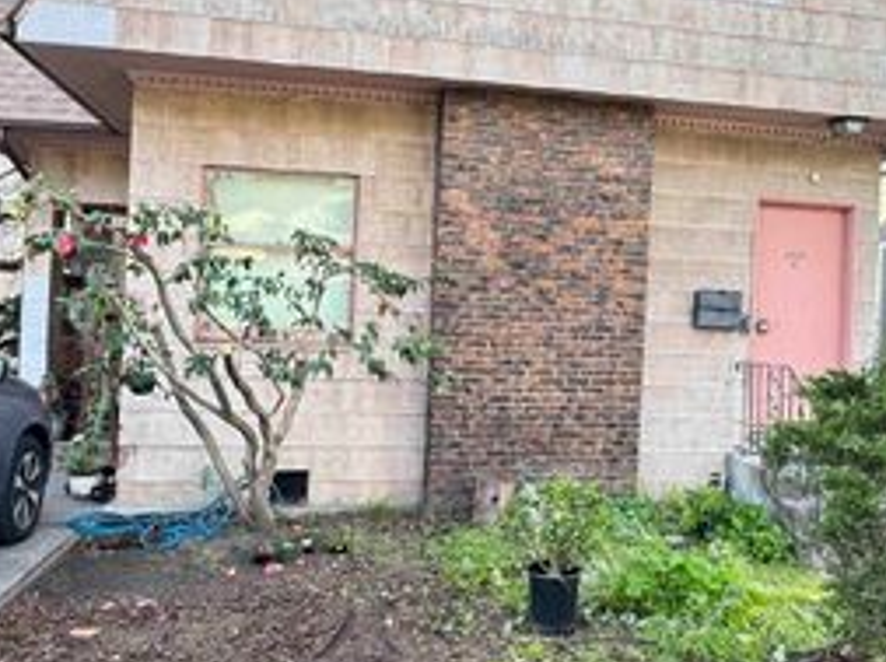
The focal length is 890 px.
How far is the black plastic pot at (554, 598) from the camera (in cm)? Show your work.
Edge pixels: (549, 563), (549, 636)
Real size ≈ 36.5 cm
Size in pixels = 636 − 563 = 73 px
Distance = focal length × real size ÷ size in pixels = 890 × 36.5 ÷ 73 = 445.0 cm
